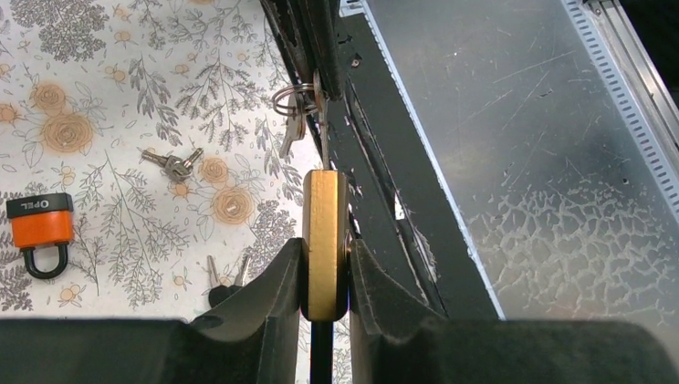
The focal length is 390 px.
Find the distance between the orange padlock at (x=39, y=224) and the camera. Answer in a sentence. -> The range from the camera to the orange padlock at (x=39, y=224) is 32.8 centimeters.
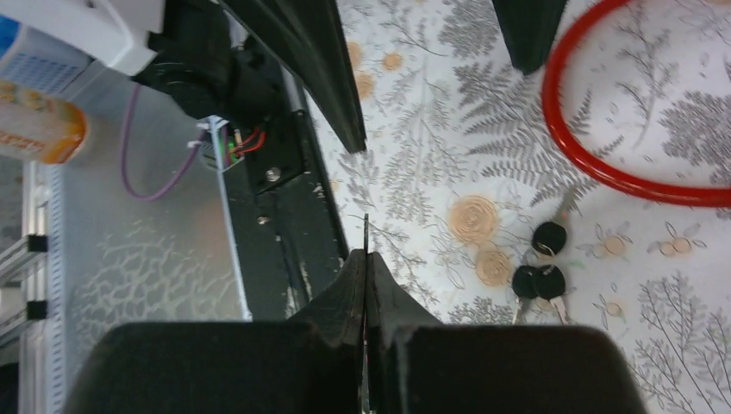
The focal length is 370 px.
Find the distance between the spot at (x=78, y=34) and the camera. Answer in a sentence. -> The range from the camera to the spot at (x=78, y=34) is 25.9 centimeters.
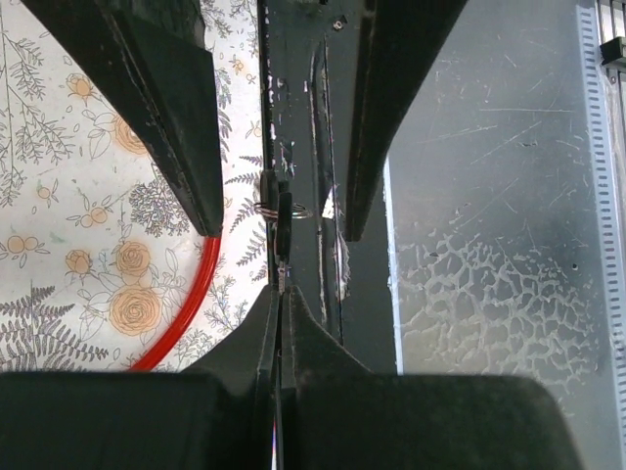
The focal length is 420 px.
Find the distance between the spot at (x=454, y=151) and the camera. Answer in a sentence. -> The range from the camera to the spot at (x=454, y=151) is 48.4 centimeters.
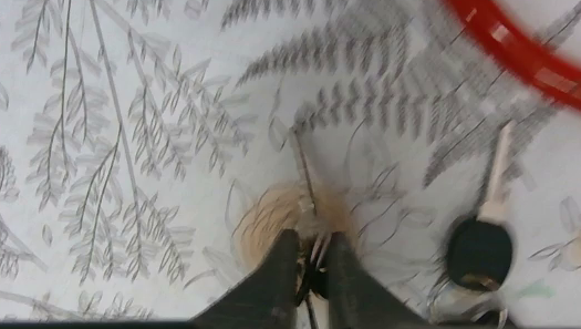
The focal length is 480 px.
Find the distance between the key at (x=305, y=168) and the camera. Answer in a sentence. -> The range from the camera to the key at (x=305, y=168) is 15.4 centimeters.
